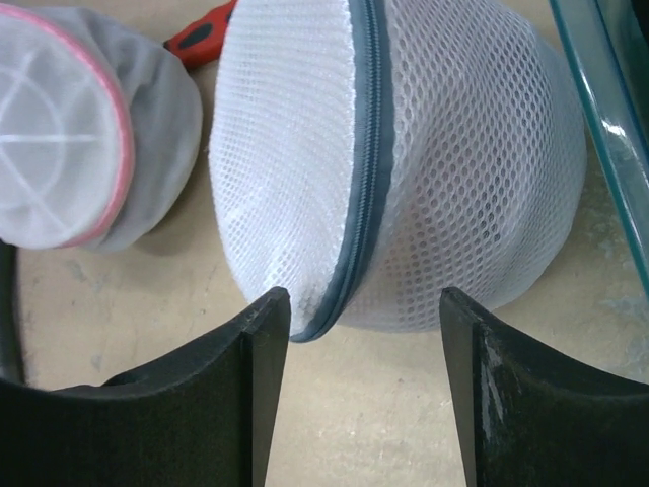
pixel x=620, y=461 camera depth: 4.5 centimeters.
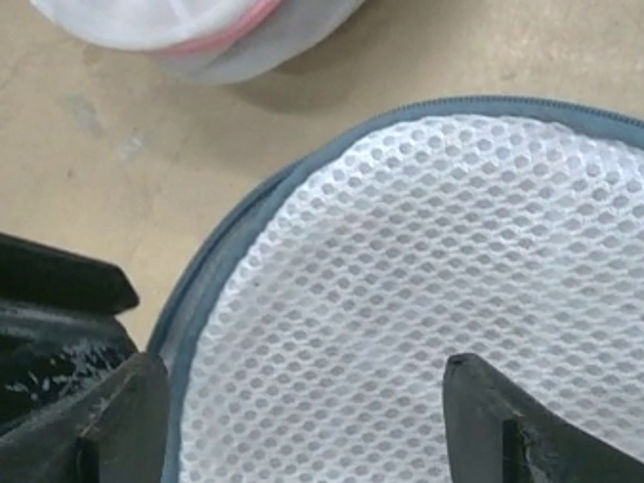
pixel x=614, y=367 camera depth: 17.2 centimeters.
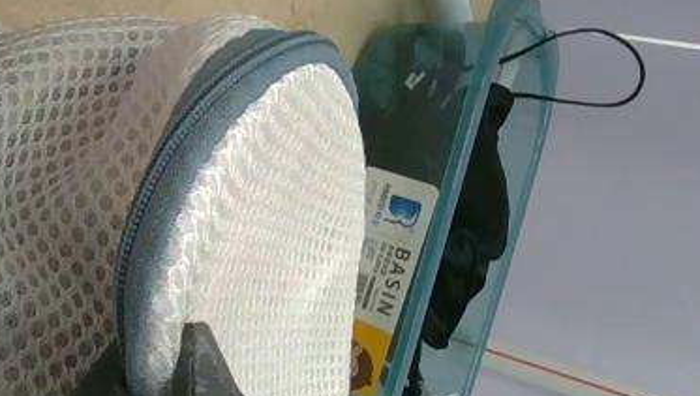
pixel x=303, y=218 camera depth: 19.0 centimeters.
